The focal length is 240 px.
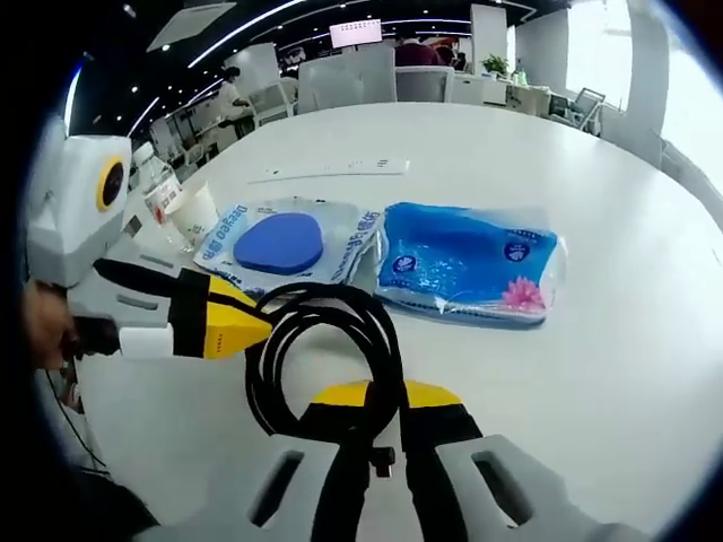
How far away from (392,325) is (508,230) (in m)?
0.113

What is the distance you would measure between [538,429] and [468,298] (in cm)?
11.0

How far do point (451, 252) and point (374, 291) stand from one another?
2.61 inches

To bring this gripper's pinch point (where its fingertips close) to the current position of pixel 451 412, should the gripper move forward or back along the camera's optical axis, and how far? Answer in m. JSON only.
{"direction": "back", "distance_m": 0.050}

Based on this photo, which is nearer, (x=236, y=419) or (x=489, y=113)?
(x=236, y=419)

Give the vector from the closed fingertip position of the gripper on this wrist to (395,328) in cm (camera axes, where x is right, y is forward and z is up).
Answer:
(0.1, 4.5, 1.7)

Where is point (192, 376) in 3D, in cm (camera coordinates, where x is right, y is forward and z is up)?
(-17.5, 15.8, -9.4)

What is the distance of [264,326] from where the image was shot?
0.136m

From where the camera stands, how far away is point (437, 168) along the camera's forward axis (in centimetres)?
31.8

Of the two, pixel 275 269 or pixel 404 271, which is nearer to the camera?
pixel 404 271

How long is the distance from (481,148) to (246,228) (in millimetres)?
405

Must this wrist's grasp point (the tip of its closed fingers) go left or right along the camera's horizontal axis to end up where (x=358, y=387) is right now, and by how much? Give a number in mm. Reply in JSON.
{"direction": "left", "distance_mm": 21}

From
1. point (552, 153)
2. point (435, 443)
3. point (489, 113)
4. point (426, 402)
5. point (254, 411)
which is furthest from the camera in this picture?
point (489, 113)

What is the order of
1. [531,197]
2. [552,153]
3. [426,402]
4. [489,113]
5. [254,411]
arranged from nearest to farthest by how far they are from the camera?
1. [426,402]
2. [254,411]
3. [531,197]
4. [552,153]
5. [489,113]

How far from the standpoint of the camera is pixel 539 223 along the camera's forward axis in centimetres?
22.5

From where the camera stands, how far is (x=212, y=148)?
3067mm

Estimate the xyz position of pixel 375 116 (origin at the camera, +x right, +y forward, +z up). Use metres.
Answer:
(-0.012, 0.573, 0.453)

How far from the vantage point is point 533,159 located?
1.090 ft

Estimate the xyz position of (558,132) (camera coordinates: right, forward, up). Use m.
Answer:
(0.550, 0.480, 0.442)

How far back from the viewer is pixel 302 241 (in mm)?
220

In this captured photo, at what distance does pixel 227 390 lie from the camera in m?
0.150

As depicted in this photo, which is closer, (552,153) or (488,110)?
(552,153)

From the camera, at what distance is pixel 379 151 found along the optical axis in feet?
1.248

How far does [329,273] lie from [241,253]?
0.364 feet

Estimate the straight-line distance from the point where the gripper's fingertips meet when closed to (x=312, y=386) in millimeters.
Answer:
66

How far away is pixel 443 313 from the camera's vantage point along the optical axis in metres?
0.170
